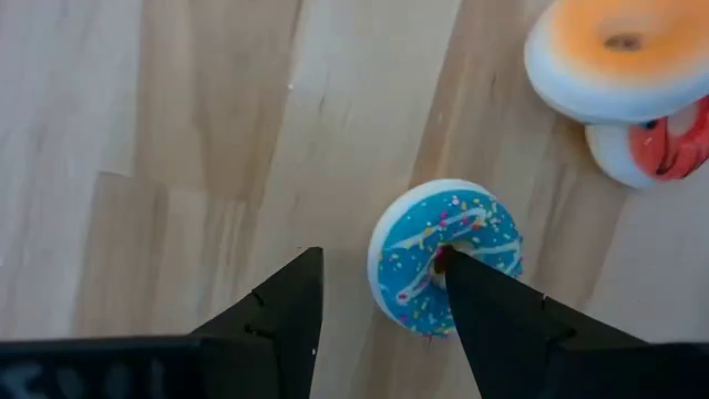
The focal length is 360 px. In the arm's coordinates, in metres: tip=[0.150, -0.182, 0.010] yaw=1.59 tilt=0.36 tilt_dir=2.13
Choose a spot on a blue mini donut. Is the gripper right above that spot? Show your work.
Blue mini donut: at (460, 239)
Where the gripper would land: (390, 266)
Gap right in the picture ~ 0.020 m
Gap up in the picture ~ 0.009 m
Picture right, in the arm's axes = (cos(yaw), sin(yaw)) = (cos(1.59), sin(1.59)) = (-0.019, 1.000)
Picture up, in the arm's axes = (-sin(yaw), cos(yaw)) = (-1.000, -0.019)
Move = gap right * picture right + gap up * picture up = 0.020 * (-0.019, 1.000) + 0.009 * (-1.000, -0.019) = (-0.009, 0.020) m
Goal = tip + move = (0.150, -0.182) + (-0.009, 0.020) = (0.141, -0.162) m
Distance to move = sqrt((-0.009)**2 + 0.020**2) = 0.022 m
Lined up (within 0.02 m)? 0.022 >= 0.02, so no
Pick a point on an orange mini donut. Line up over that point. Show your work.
Orange mini donut: at (620, 50)
Where the gripper would land: (390, 266)
Gap right in the picture ~ 0.060 m
Gap up in the picture ~ 0.063 m
Picture right, in the arm's axes = (cos(yaw), sin(yaw)) = (cos(1.59), sin(1.59)) = (-0.019, 1.000)
Picture up, in the arm's axes = (-sin(yaw), cos(yaw)) = (-1.000, -0.019)
Move = gap right * picture right + gap up * picture up = 0.060 * (-0.019, 1.000) + 0.063 * (-1.000, -0.019) = (-0.064, 0.059) m
Goal = tip + move = (0.150, -0.182) + (-0.064, 0.059) = (0.086, -0.123) m
Distance to move = sqrt((-0.064)**2 + 0.059**2) = 0.087 m
Already lined up (within 0.02 m)? 0.087 >= 0.02, so no
